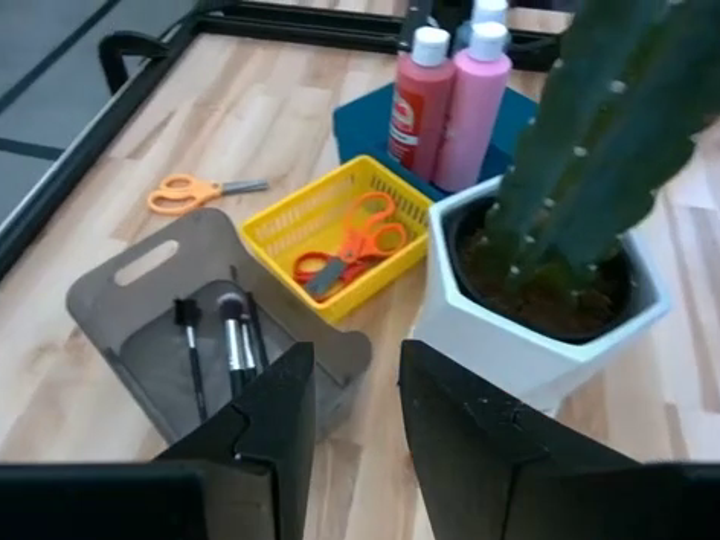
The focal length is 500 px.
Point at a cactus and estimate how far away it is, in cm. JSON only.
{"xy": [653, 69], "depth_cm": 17.4}
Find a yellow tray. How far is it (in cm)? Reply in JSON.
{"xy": [296, 228], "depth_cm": 46.4}
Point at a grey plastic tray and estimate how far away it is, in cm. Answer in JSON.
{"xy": [121, 299], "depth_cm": 39.5}
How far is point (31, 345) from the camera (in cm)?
41.8
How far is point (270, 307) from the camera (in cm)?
43.0
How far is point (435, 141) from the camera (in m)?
0.466
